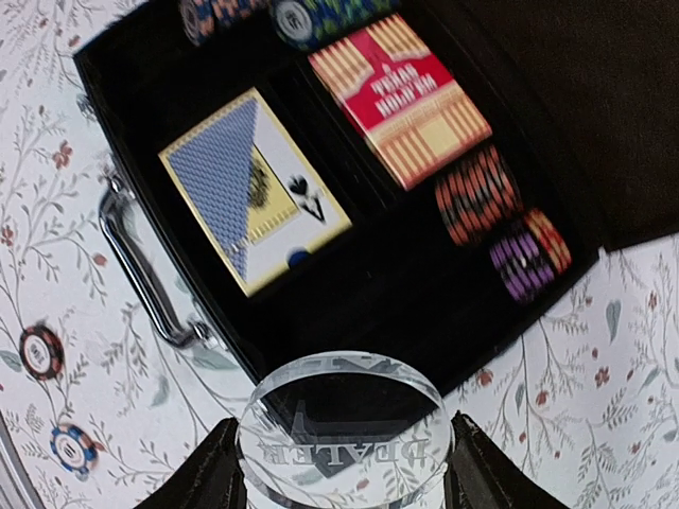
Input: the depth at the point at [559, 81], in cm? Number only.
Output: 15.3
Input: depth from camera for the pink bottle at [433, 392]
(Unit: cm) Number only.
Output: pink bottle not found
Input: Give me the depth of the case at [424, 318]. (Unit: cm) Number only.
Output: 18.5
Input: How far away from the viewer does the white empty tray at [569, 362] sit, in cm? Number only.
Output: not found
Input: How far is the point at [51, 362] from where the picture was taken, in cm? Number only.
Output: 18.3
